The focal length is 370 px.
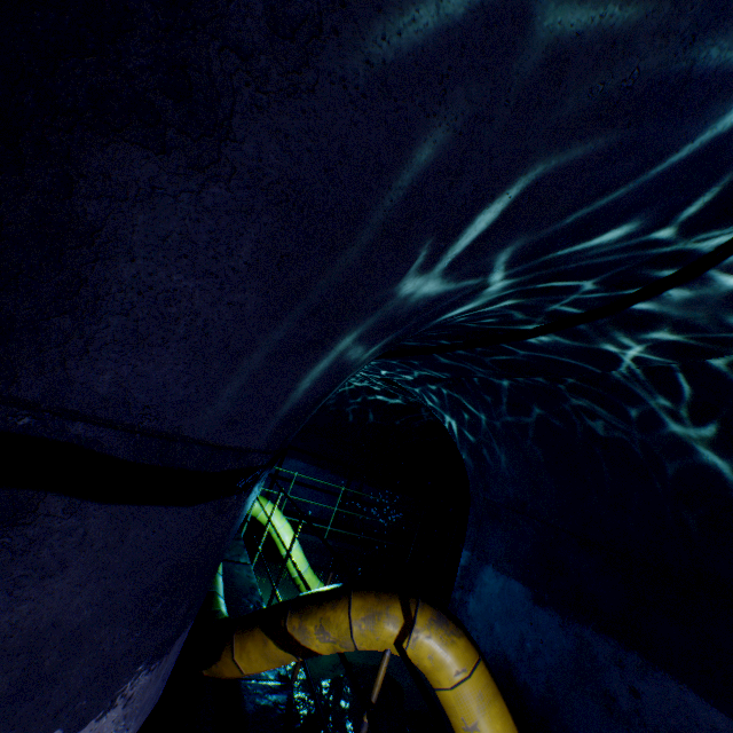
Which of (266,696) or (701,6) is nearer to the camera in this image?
(701,6)

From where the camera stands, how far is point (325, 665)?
17.7 feet

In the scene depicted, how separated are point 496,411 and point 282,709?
4.32 m

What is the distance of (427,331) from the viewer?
362 cm

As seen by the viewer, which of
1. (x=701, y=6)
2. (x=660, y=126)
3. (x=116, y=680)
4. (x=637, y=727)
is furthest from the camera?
(x=637, y=727)

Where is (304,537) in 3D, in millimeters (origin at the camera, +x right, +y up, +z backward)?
(-1429, -3920, -8391)

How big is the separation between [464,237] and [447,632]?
2.63m

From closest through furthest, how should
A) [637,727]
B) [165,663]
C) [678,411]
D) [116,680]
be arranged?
[116,680] < [165,663] < [678,411] < [637,727]

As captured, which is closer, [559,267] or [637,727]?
[559,267]

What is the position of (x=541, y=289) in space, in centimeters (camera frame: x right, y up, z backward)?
(105, 46, -220)

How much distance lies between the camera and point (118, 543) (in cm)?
108

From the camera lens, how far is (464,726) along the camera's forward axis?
240cm

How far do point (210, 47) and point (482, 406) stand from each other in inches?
225

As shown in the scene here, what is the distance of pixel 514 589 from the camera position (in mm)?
5355

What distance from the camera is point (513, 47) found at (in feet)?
2.71

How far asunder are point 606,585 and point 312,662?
410 centimetres

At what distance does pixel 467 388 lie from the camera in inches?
228

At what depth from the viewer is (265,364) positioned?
1205mm

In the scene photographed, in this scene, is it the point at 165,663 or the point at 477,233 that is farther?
the point at 165,663

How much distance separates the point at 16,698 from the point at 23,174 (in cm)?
129

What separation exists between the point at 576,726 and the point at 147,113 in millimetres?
6286

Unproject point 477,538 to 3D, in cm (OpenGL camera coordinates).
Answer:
(188, -293, -623)

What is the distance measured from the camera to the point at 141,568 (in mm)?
1173
